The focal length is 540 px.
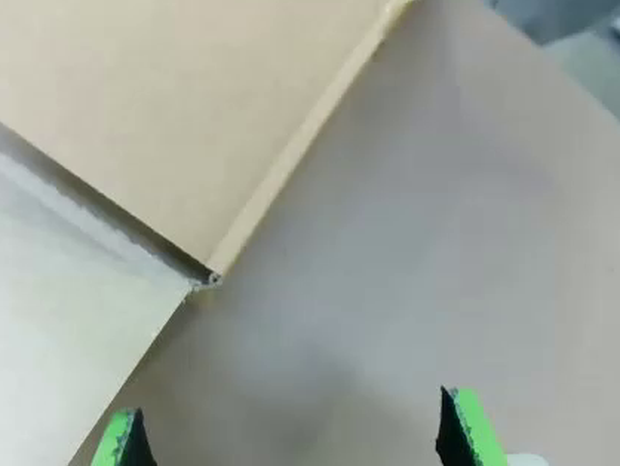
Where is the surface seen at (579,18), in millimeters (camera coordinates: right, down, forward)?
(577, -466, 1002)

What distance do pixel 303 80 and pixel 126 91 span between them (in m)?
0.048

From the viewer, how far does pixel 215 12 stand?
14.5 cm

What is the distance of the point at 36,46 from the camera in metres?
0.131

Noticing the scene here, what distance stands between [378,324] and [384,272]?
0.026m

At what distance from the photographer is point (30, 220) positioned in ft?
0.444

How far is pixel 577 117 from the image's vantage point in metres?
0.309

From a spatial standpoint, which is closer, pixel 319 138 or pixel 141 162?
pixel 141 162

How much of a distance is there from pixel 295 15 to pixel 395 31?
0.161 m

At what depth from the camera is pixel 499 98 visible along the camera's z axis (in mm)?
298

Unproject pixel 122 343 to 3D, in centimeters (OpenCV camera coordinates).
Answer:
(-4.8, 2.8, 13.2)

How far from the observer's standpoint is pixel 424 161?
27.9 cm

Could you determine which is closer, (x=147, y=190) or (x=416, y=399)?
(x=147, y=190)

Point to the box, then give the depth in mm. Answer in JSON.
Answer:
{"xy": [166, 69], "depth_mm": 138}

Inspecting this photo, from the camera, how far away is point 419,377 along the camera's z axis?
0.839 feet

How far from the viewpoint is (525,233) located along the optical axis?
283 mm

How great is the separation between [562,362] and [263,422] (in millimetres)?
168
